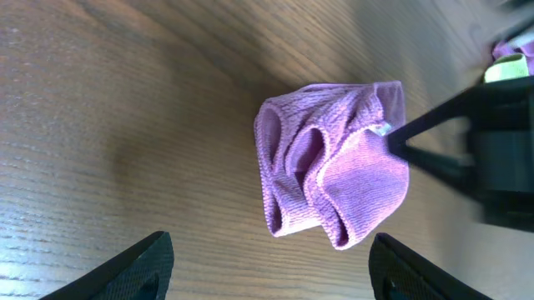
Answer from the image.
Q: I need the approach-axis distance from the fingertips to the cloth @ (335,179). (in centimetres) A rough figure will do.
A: It's 9 cm.
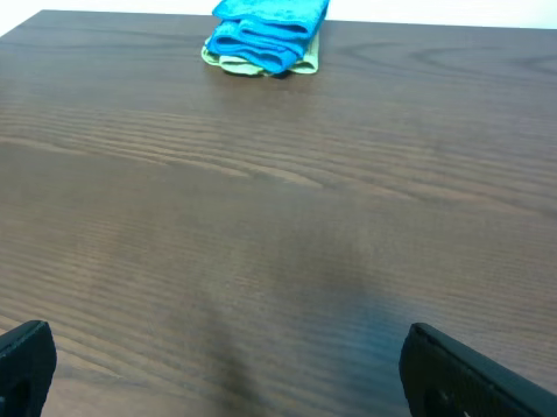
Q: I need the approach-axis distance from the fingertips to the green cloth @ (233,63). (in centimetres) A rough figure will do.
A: It's 39 cm.
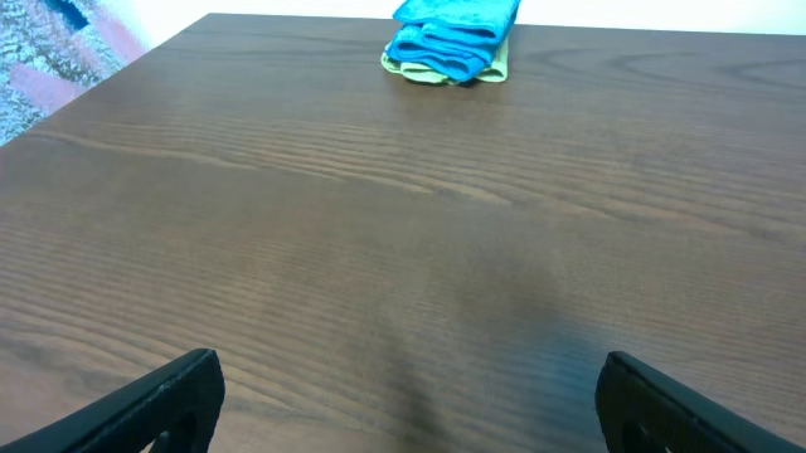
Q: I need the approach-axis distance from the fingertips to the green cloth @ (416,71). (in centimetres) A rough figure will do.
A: It's 39 cm.
